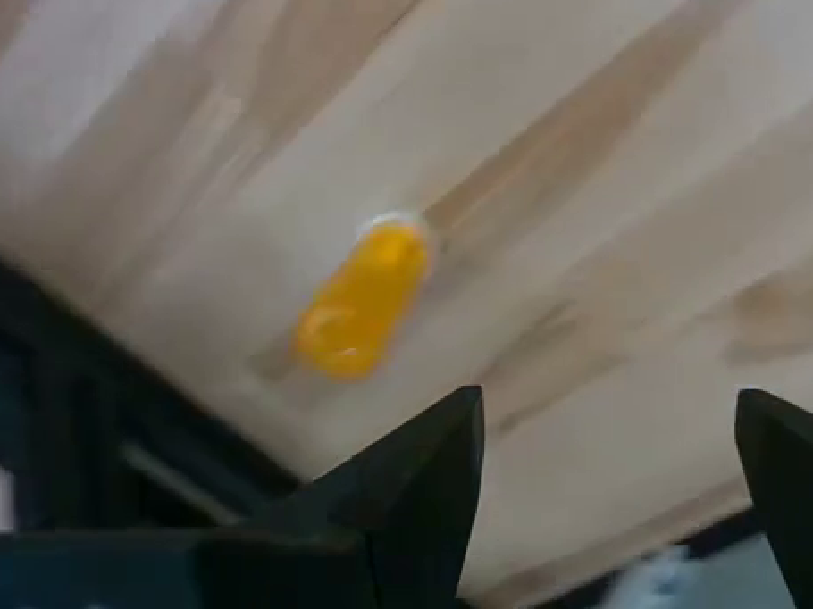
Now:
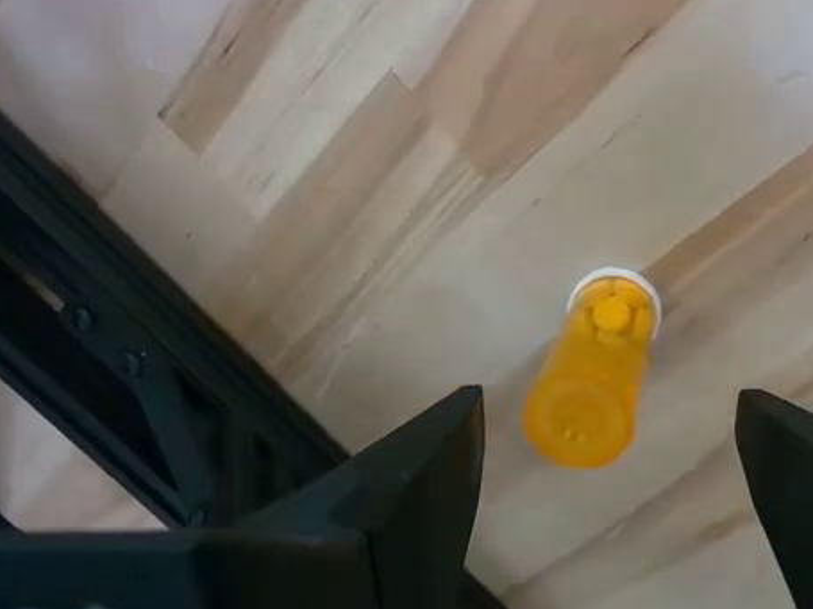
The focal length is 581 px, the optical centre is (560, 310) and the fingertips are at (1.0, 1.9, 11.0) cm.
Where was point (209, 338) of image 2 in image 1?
[12, 278]
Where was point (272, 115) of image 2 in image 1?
[46, 69]
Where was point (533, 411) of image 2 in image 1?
[310, 332]
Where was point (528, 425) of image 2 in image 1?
[301, 342]
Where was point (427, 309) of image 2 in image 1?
[234, 248]
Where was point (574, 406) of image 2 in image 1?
[354, 329]
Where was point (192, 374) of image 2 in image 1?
out of view
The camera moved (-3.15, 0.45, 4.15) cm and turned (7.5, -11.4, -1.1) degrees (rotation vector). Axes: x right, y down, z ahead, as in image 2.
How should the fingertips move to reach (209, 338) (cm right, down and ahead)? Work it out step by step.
In image 1: (12, 278)
Lens distortion: small, but the point shifts too little to triangulate reliably
Estimated depth: about 20.4 cm
Right of the camera = (x - centre x) * depth / focal length = (209 - 560) * 20.4 / 581 = -12.3 cm
Down from the camera = (y - centre y) * depth / focal length = (338 - 310) * 20.4 / 581 = 1.0 cm
From the fingertips = (right, down, depth) - fingertips = (-12.3, 1.0, 20.4) - (1.0, 1.9, 11.0) = (-13.3, -0.9, 9.4) cm
Is that point where the fingertips would close? no
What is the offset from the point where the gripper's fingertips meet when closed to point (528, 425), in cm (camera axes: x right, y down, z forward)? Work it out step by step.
In image 1: (301, 342)
Lens distortion: small
With the camera's turn undone = (301, 342) rotated by (-7.5, 11.4, 1.1) degrees = (426, 411)
Parallax in x = 426 - 528 = -102 px
Pixels from centre = 426 - 560 = -134 px
Depth = (focal length * move right - pixels from centre * move ahead) / parallax = (581 * (-3.15) - (-134) * 4.15) / (-102) = (-1830.15 - (-556.1)) / (-102) = -1274.05 / (-102) = 12.5 cm
Right of the camera = (x - centre x) * depth / focal length = (528 - 560) * 12.5 / 581 = -0.7 cm
Down from the camera = (y - centre y) * depth / focal length = (425 - 310) * 12.5 / 581 = 2.5 cm
From the fingertips = (right, down, depth) - fingertips = (-0.7, 2.5, 12.5) - (1.0, 1.9, 11.0) = (-1.7, 0.6, 1.5) cm
Is that point where the fingertips would close? maybe
